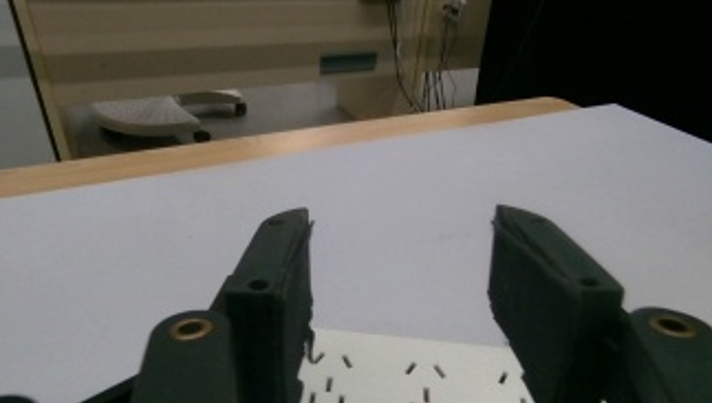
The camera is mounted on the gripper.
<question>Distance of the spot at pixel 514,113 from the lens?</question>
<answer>about 0.65 m</answer>
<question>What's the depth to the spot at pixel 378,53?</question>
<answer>about 1.62 m</answer>
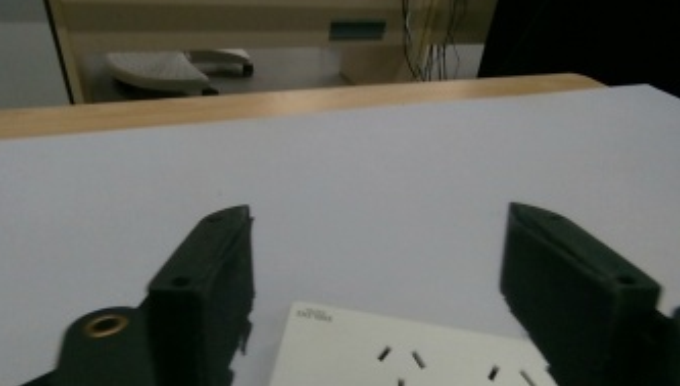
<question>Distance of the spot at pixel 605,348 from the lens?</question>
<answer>about 0.07 m</answer>
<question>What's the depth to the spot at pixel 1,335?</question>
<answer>about 0.18 m</answer>
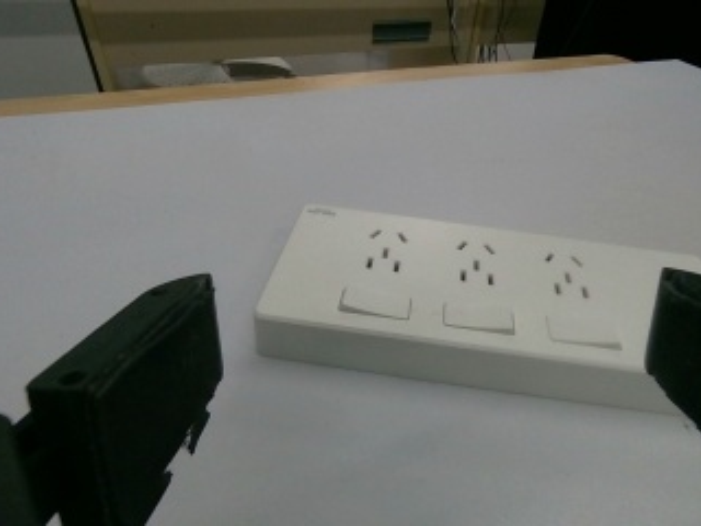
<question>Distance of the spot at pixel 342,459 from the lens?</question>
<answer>about 0.17 m</answer>
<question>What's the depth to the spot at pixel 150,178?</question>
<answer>about 0.32 m</answer>
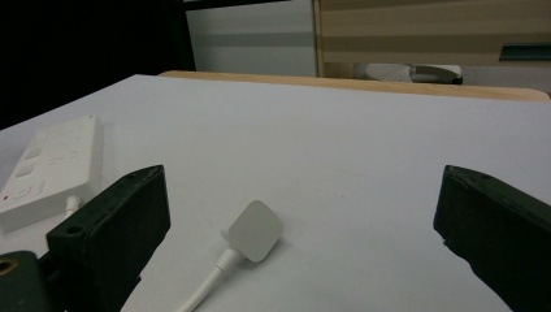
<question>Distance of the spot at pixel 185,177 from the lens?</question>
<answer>about 0.31 m</answer>
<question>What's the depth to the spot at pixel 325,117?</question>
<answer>about 0.38 m</answer>
